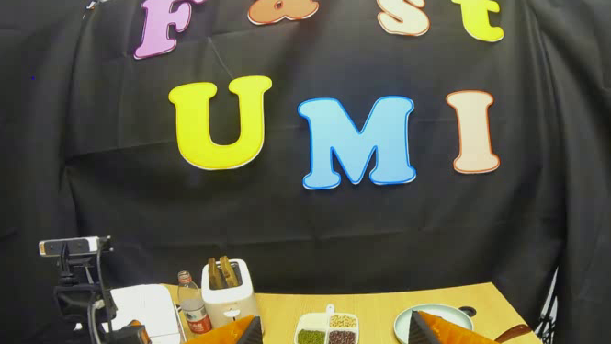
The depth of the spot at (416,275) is 922 mm.
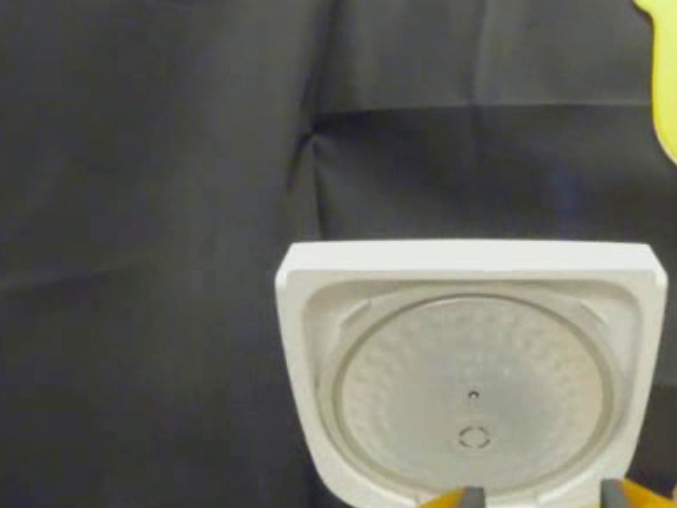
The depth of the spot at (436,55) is 810 mm.
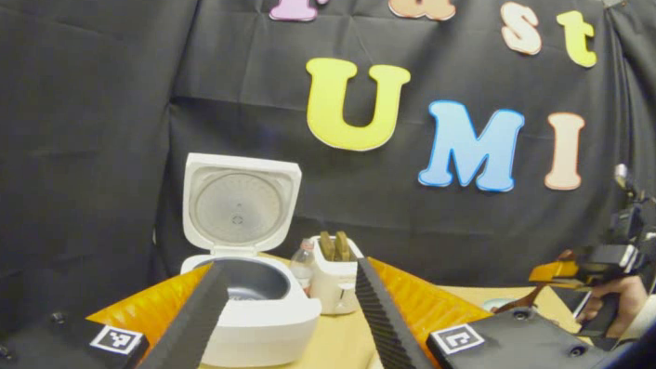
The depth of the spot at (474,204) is 950 mm.
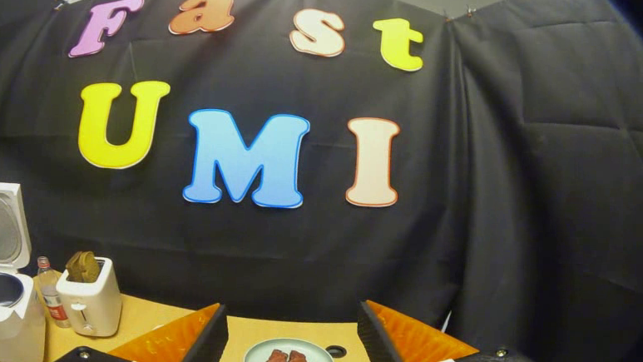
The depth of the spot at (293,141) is 788 mm.
